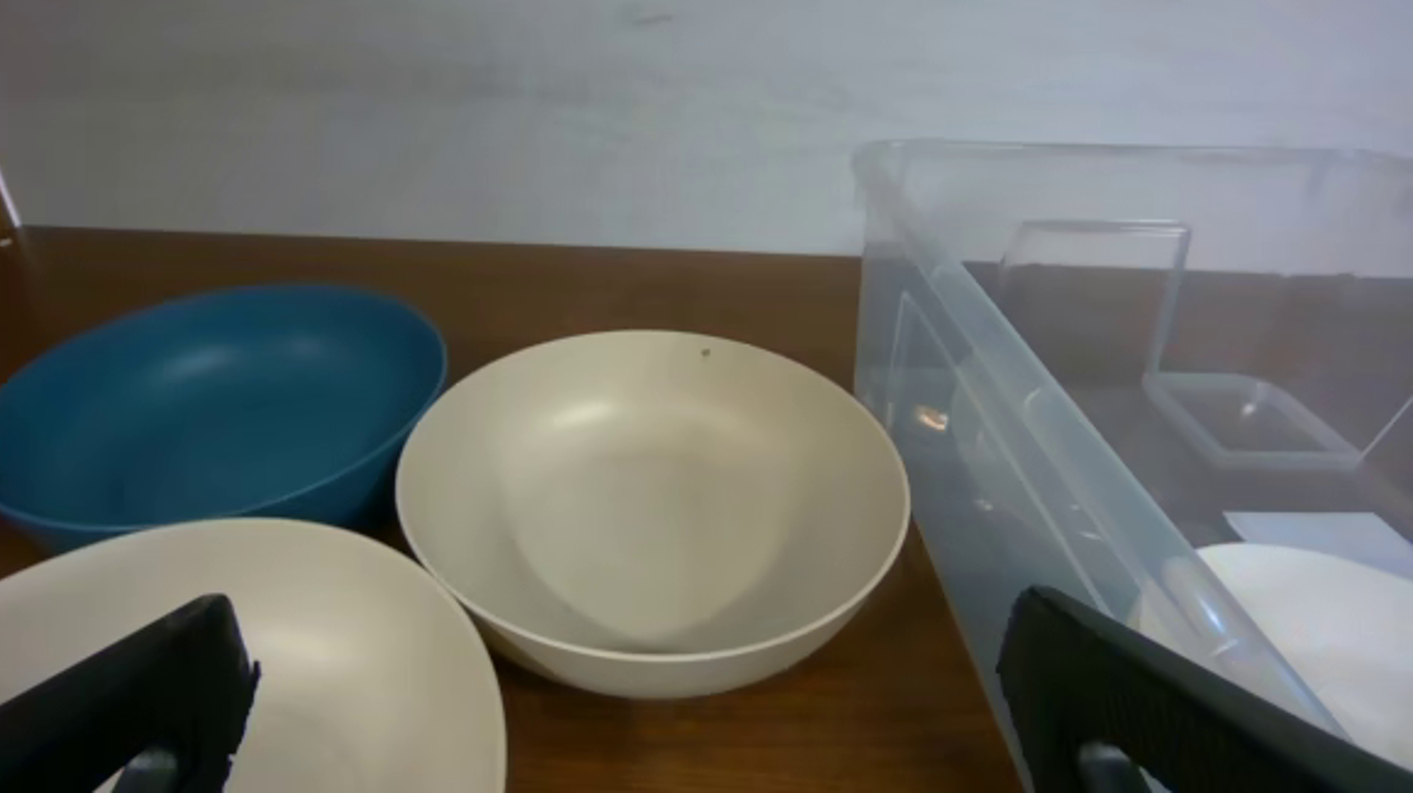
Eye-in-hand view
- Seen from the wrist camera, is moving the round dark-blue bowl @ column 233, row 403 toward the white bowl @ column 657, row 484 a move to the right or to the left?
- right
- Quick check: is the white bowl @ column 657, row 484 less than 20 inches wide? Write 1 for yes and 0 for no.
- 1
